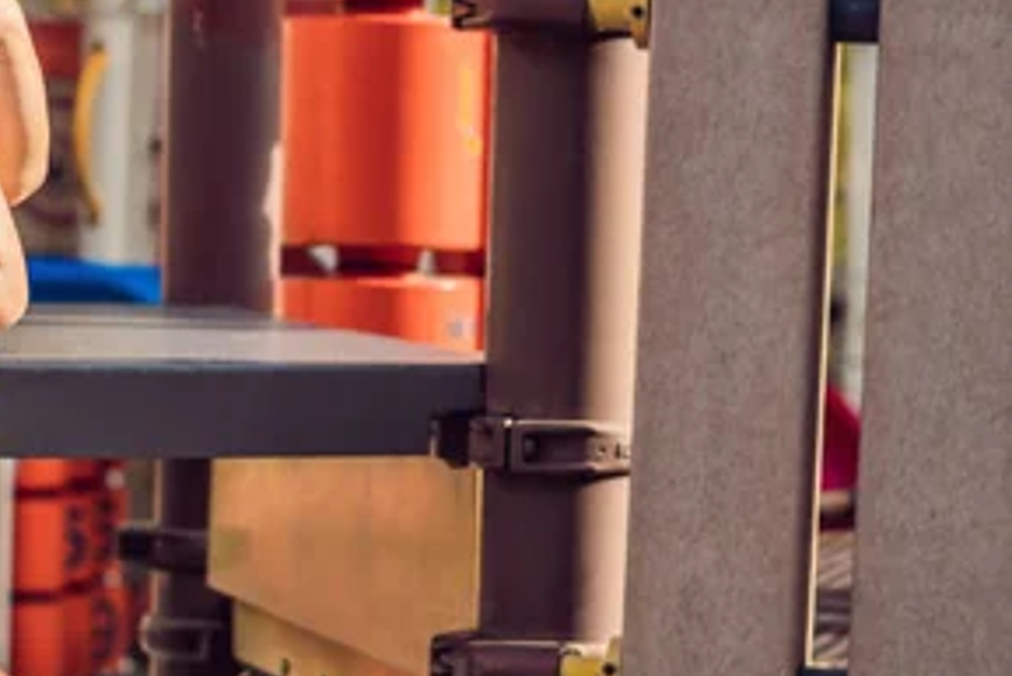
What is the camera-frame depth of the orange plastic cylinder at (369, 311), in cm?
740.5
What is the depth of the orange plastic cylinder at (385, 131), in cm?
744.1
